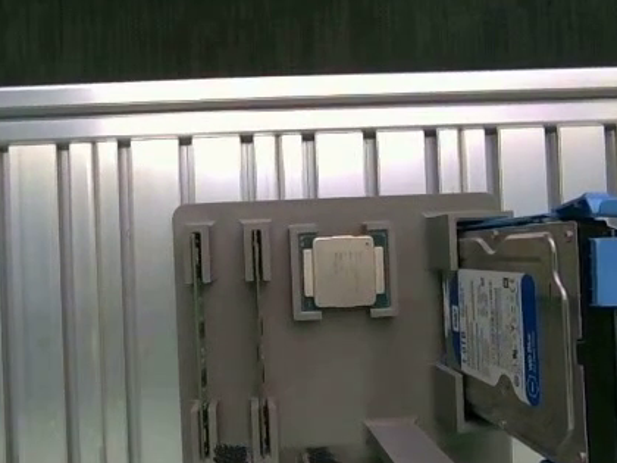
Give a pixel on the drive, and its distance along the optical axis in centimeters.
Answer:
[514,329], 27.8 centimeters

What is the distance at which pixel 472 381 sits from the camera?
330 mm

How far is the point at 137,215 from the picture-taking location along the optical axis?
14.34 inches

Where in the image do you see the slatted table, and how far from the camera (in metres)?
(43, 374), 0.354 metres

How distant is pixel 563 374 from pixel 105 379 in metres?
0.263

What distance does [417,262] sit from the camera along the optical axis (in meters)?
0.376

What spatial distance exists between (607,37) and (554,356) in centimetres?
130.3

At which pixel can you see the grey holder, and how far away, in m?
(337, 374), 0.366 m

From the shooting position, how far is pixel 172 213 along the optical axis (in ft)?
1.199

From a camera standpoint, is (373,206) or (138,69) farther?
(138,69)

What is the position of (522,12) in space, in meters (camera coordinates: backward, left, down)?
(-1.309, -0.457, -0.472)

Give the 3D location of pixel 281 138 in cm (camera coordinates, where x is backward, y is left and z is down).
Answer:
(-37.9, 1.8, -6.0)

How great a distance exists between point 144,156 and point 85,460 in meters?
0.200

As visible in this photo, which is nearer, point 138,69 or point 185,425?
point 185,425

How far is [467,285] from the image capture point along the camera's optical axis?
33.0 centimetres

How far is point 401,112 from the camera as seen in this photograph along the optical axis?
0.387 metres

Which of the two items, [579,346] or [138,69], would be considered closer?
[579,346]

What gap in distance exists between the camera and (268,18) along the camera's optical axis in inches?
48.36

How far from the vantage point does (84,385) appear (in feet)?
1.170
